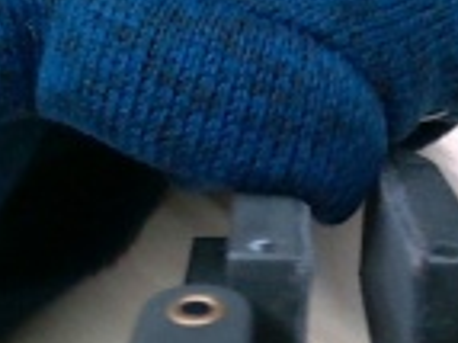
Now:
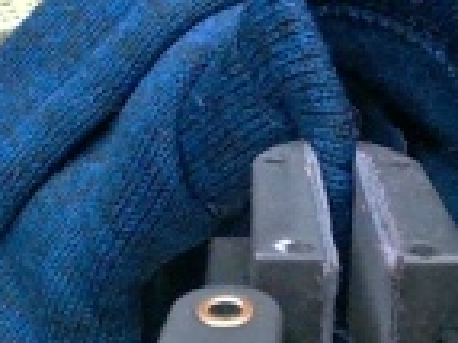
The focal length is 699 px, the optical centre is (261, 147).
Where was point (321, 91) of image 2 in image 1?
moved
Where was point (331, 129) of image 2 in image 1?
moved
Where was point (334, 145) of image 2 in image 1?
moved
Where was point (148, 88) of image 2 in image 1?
moved
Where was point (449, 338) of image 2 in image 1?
on the gripper
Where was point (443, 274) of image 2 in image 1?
on the gripper
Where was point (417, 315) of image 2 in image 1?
on the gripper
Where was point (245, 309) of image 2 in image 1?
on the gripper
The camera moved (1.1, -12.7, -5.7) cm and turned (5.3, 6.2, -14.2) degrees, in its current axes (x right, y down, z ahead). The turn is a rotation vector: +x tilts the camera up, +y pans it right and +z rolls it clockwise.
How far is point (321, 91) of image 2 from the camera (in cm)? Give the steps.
In image 1: it moved, so can't triangulate
Estimated depth ~ 9.7 cm
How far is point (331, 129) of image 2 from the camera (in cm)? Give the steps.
In image 1: it moved, so can't triangulate
Estimated depth ~ 9.7 cm
